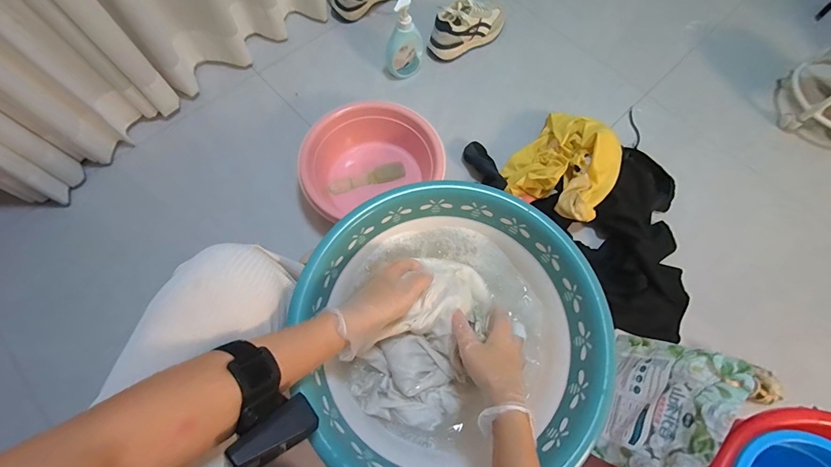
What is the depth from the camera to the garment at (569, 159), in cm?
85.8
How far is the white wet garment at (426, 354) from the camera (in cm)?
47.1
